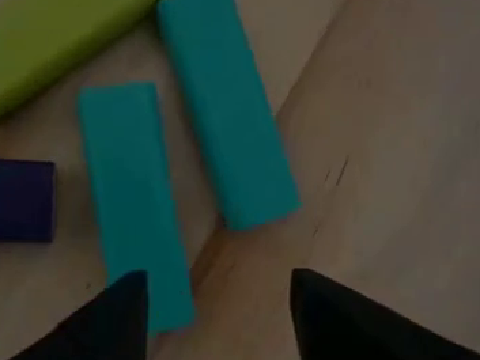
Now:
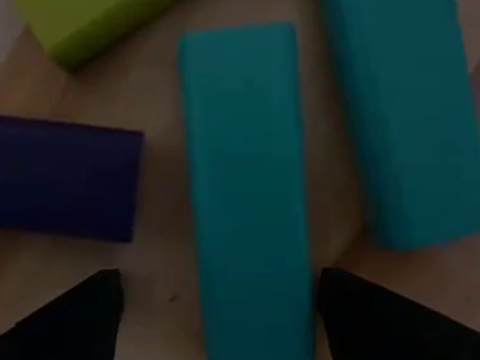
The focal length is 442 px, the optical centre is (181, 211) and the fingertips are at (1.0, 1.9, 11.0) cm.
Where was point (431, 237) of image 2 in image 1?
[259, 218]
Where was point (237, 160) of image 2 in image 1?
[120, 177]
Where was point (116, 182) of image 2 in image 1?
[36, 199]
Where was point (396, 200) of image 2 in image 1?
[233, 196]
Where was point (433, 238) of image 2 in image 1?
[260, 219]
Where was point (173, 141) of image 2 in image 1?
[76, 168]
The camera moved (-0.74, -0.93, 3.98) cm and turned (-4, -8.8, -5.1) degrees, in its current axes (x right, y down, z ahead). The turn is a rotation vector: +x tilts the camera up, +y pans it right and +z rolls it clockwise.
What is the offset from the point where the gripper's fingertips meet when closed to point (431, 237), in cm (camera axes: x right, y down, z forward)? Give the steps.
Match in image 1: (259, 218)
Lens distortion: small
With the camera's turn undone = (259, 218) rotated by (4, 8.8, 5.1) degrees = (332, 197)
Shift in x = 332 - 431 = -99 px
Pixels from centre = 332 - 181 = 151 px
Depth = (focal length · move right - pixels from centre · move ahead) / shift = (442 · (-0.74) - 151 · 3.98) / (-99) = (-327.08 - 600.98) / (-99) = -928.06 / (-99) = 9.4 cm
Right of the camera = (x - centre x) · depth / focal length = (431 - 181) · 9.4 / 442 = 5.3 cm
Down from the camera = (y - centre y) · depth / focal length = (237 - 211) · 9.4 / 442 = 0.6 cm
Offset = (right, down, depth) - fingertips = (5.3, 0.6, 9.4) - (1.0, 1.9, 11.0) = (4.3, -1.3, -1.6) cm
Between the fingers? no
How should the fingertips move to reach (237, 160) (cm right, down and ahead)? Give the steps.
Match in image 1: (120, 177)
Lens distortion: small
With the camera's turn undone = (120, 177) rotated by (4, 8.8, 5.1) degrees = (193, 144)
Shift in x = 193 - 237 = -44 px
Pixels from centre = 193 - 181 = 12 px
Depth = (focal length · move right - pixels from centre · move ahead) / shift = (442 · (-0.74) - 12 · 3.98) / (-44) = (-327.08 - 47.76) / (-44) = -374.84 / (-44) = 8.5 cm
Right of the camera = (x - centre x) · depth / focal length = (237 - 181) · 8.5 / 442 = 1.1 cm
Down from the camera = (y - centre y) · depth / focal length = (160 - 211) · 8.5 / 442 = -1.0 cm
Offset = (right, down, depth) - fingertips = (1.1, -1.0, 8.5) - (1.0, 1.9, 11.0) = (0.1, -2.9, -2.5) cm
Between the fingers? no
